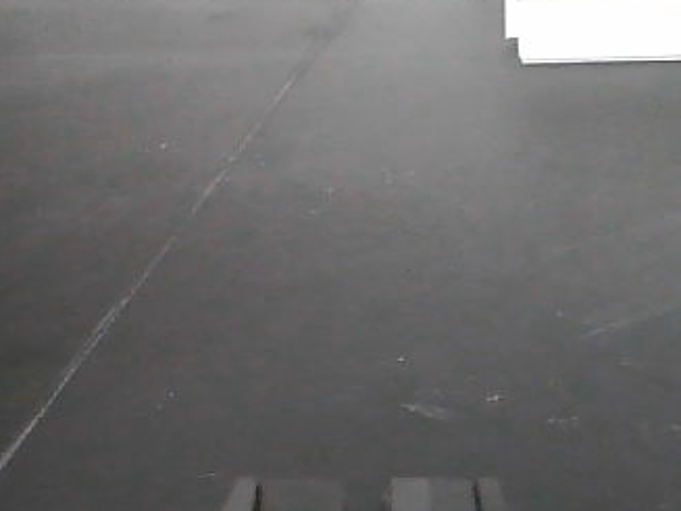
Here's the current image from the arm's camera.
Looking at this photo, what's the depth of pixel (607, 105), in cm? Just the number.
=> 60.2
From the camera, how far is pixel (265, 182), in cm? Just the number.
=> 56.0
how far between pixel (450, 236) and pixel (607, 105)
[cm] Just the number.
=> 17.8
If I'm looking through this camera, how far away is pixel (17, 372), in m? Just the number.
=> 0.418
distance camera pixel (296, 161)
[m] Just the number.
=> 0.582
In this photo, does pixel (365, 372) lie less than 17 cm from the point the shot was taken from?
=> No
